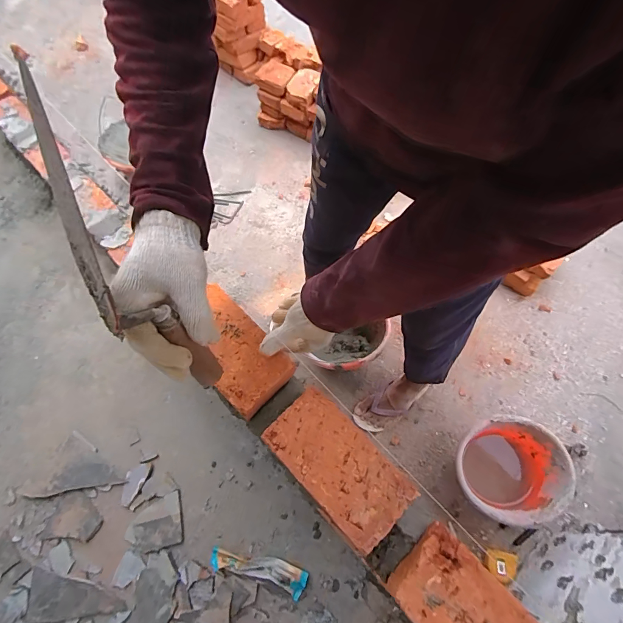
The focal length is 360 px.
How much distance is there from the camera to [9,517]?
3.015 feet

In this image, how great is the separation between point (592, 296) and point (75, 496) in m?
1.667

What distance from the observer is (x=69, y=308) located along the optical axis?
1.146 meters

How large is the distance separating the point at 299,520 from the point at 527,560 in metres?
0.560

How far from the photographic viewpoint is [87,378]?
1.060m

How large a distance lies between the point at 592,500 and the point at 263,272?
1134 mm

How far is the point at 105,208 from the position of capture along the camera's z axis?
0.983 m

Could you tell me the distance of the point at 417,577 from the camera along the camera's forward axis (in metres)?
0.407

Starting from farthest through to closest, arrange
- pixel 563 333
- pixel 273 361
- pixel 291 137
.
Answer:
pixel 291 137 → pixel 563 333 → pixel 273 361

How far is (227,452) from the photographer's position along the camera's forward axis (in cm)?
98.3

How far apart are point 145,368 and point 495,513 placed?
0.989 m

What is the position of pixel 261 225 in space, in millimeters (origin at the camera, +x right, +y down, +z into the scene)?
(-184, -315, 1301)

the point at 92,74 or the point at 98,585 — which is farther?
the point at 92,74

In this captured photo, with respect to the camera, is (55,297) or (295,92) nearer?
(55,297)

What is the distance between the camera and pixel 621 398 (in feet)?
3.502

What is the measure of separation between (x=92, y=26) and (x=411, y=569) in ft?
7.992

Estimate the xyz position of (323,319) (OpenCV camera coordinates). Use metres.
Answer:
(0.015, 0.010, 0.454)

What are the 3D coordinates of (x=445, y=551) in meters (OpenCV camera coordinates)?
(0.159, 0.285, 0.422)

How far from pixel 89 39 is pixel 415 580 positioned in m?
2.351

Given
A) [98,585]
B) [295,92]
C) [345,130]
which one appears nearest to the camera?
[345,130]

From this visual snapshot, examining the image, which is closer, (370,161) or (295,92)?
(370,161)

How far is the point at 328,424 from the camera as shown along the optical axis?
48.0 cm

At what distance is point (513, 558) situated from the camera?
87.9cm
